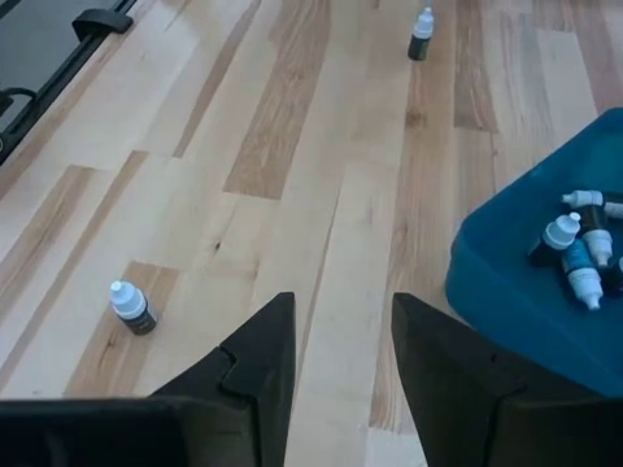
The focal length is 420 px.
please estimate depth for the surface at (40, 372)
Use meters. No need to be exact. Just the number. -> 0.25
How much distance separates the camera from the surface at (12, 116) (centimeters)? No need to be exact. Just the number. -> 37
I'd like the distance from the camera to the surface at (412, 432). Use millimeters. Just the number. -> 237
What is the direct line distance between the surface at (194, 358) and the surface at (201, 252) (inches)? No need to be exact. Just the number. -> 3
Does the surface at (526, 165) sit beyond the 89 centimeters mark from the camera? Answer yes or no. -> no
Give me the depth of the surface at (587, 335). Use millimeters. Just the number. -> 272
